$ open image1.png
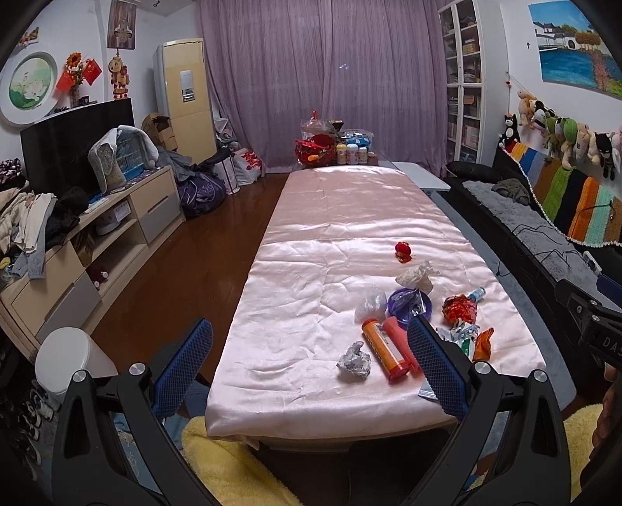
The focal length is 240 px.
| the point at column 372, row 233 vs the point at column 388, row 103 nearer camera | The point at column 372, row 233 |
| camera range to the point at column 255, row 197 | 200.3 cm |
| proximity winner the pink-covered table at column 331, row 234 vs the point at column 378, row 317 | The point at column 378, row 317 |
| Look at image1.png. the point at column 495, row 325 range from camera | 30.8 cm |
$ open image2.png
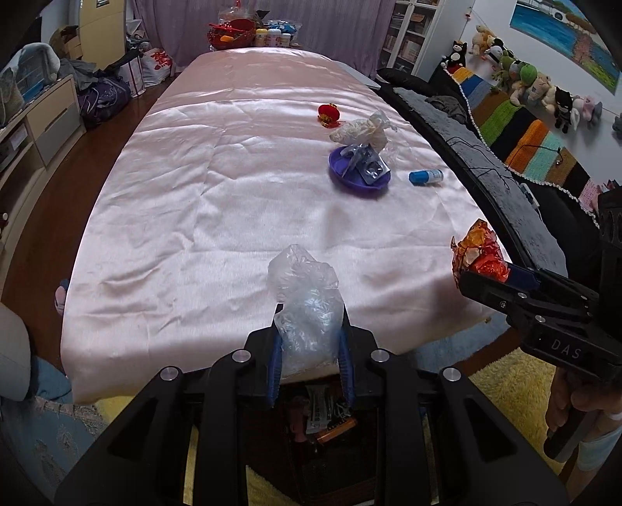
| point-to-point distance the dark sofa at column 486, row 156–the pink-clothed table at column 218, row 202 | 133.2 cm |
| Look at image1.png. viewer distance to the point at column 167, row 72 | 137.0 cm |
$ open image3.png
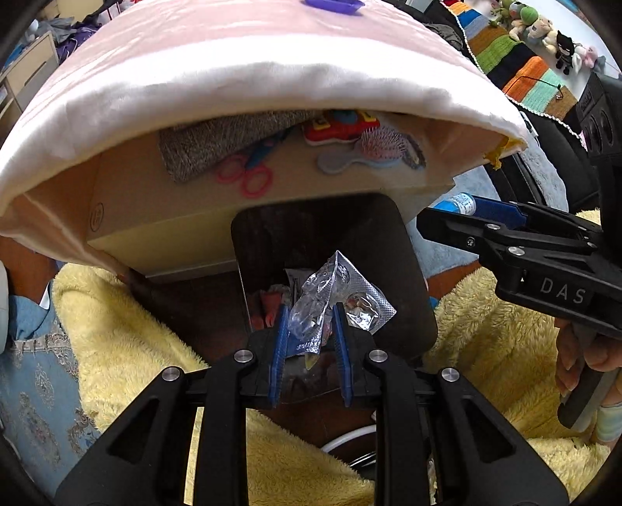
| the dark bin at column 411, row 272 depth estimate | 25.2 cm |
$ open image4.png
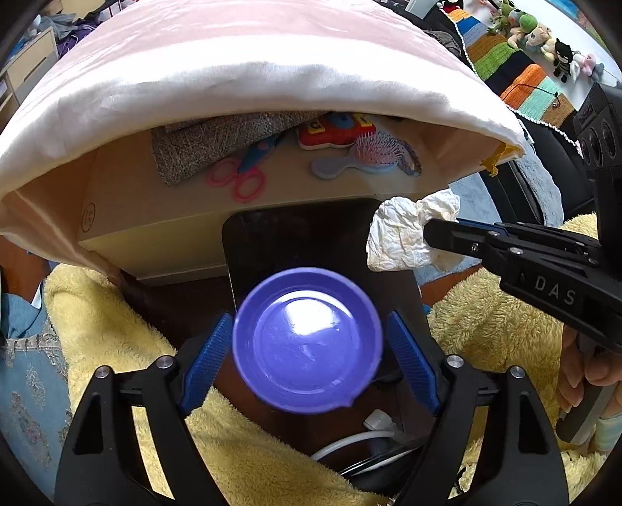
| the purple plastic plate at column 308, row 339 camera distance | 11.6 cm |
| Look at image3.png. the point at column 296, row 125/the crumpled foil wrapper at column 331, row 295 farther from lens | The point at column 296, row 125 |
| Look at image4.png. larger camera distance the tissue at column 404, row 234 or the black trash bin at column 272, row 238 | The black trash bin |
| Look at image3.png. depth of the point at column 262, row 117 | 21.0 cm |
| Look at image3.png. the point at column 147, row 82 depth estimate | 7.7 cm |
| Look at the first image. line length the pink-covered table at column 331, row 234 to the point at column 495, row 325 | 42.4 cm |
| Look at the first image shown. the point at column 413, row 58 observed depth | 167.8 cm |
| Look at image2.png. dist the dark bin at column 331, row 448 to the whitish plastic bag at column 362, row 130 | 57.5 cm |
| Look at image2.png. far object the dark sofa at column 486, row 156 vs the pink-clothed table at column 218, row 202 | The dark sofa |
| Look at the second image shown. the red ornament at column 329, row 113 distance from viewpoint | 33.6 cm |
